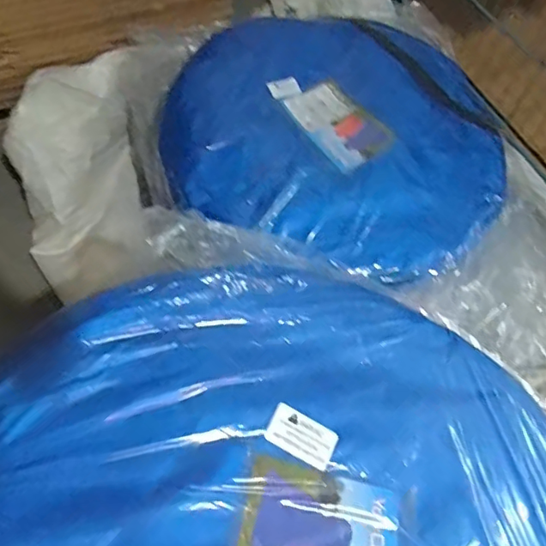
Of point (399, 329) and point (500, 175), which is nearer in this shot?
point (399, 329)

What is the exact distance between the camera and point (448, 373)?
448mm

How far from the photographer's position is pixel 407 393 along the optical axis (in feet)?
1.40

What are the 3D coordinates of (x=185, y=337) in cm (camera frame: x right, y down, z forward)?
(-6.8, 5.0, 40.3)

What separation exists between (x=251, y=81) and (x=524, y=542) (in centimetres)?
73.0

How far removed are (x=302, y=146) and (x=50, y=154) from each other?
0.41m

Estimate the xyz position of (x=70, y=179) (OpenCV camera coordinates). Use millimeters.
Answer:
(-347, -160, 892)

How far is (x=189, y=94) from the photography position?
0.81m

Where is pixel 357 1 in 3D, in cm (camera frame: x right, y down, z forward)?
(17.2, -55.4, 106.0)

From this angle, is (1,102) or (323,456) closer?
(323,456)

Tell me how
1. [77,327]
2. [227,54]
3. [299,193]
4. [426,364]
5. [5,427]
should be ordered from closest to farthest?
[5,427], [77,327], [426,364], [299,193], [227,54]

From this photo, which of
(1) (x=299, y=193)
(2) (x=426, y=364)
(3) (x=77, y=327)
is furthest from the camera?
(1) (x=299, y=193)

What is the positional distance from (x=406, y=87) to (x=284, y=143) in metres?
0.27

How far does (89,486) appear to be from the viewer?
339mm

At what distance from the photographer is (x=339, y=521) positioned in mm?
362

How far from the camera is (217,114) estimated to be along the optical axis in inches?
31.42

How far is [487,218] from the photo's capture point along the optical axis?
770mm

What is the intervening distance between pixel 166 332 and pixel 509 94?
32.64 inches

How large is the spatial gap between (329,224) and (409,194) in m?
0.13

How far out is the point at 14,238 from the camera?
0.91 meters

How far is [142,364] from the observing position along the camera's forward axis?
15.22 inches

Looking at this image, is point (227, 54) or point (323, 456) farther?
point (227, 54)

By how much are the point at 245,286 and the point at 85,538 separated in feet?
0.70
